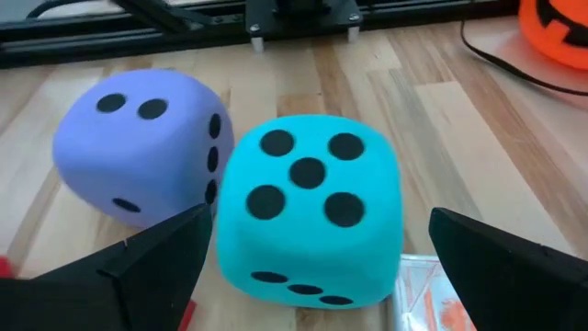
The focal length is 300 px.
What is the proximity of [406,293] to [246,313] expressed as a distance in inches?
3.56

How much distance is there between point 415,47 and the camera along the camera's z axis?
325mm

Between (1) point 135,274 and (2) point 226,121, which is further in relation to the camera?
(2) point 226,121

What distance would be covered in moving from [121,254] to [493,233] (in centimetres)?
9.5

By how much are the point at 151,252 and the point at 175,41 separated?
0.33 meters

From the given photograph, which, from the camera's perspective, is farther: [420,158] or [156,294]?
[420,158]

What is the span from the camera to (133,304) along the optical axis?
0.06 m

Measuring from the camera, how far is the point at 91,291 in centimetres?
5.2

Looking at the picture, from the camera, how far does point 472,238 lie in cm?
8.4

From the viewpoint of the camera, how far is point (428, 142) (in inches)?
9.56

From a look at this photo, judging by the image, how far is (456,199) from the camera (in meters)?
0.21

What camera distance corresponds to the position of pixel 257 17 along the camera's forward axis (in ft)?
1.08

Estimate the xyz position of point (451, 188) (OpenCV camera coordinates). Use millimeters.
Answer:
(115, 16, 215)

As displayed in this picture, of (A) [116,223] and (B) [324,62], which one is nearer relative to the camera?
(A) [116,223]

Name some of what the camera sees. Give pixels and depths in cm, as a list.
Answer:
- purple foam die (138, 146): 15.3 cm

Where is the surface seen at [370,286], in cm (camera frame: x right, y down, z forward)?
(3.2, 5.0, 12.4)

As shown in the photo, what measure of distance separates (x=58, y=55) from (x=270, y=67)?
24.8 centimetres

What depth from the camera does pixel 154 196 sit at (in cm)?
16.9
